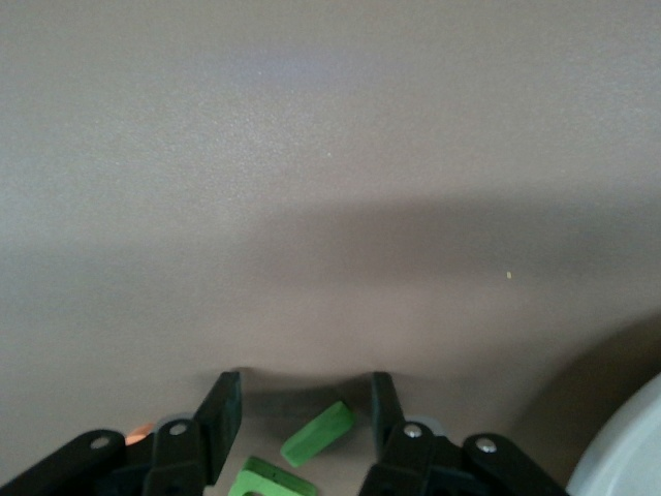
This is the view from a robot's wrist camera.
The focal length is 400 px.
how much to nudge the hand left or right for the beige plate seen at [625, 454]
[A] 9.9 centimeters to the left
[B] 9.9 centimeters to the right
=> [B]
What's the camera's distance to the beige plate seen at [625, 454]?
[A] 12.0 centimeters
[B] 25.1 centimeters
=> [A]
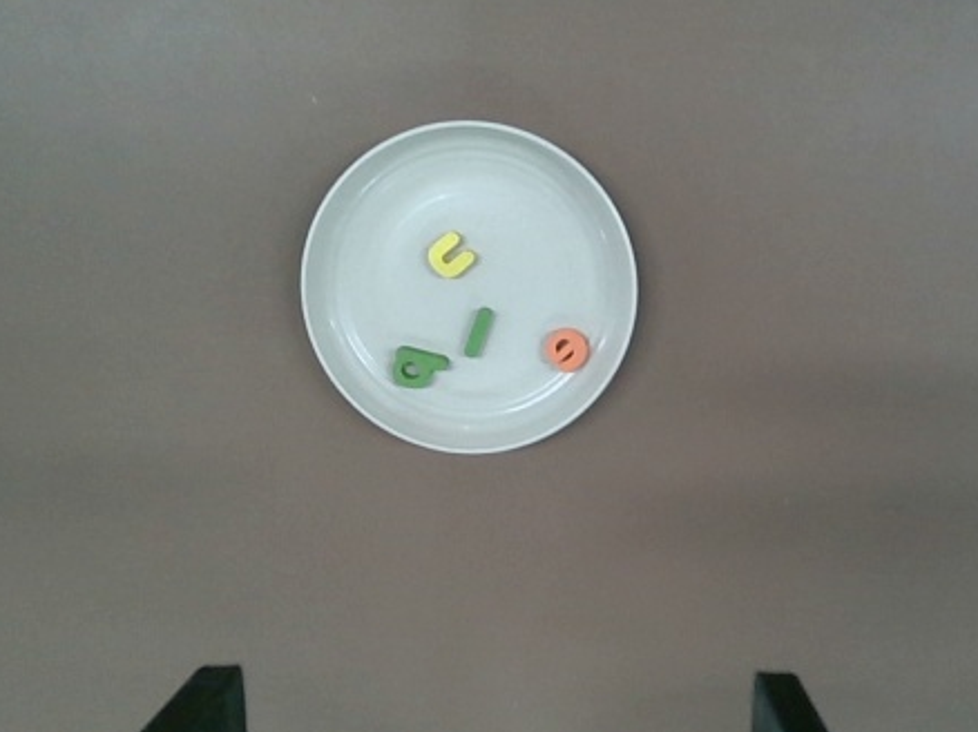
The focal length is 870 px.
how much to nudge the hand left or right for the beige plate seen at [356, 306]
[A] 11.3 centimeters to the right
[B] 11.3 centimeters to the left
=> [B]
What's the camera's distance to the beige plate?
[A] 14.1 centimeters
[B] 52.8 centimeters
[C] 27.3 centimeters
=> [B]
